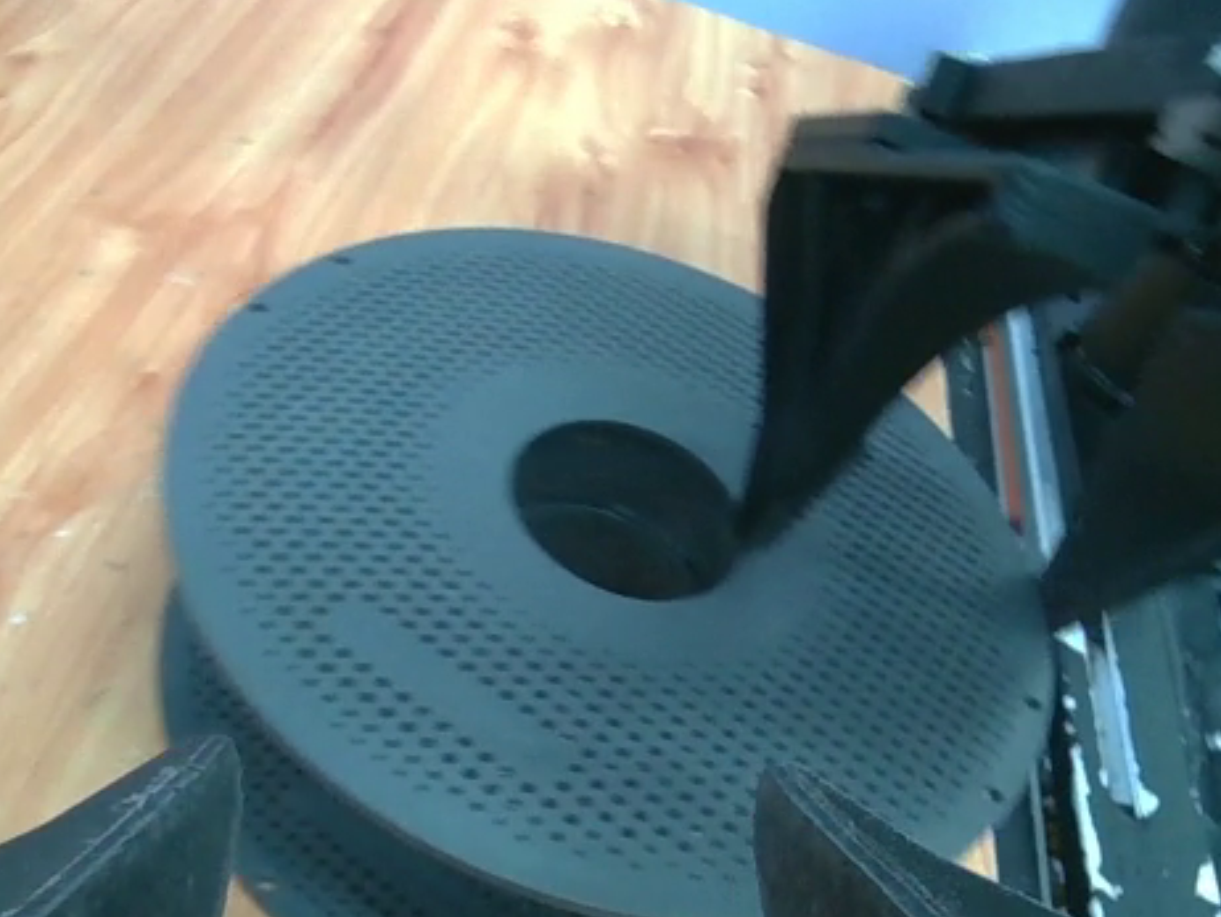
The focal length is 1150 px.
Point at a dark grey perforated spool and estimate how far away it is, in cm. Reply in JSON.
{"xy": [548, 720], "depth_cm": 20.9}
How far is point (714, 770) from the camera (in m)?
0.210
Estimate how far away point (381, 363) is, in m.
0.259
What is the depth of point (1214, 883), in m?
0.313
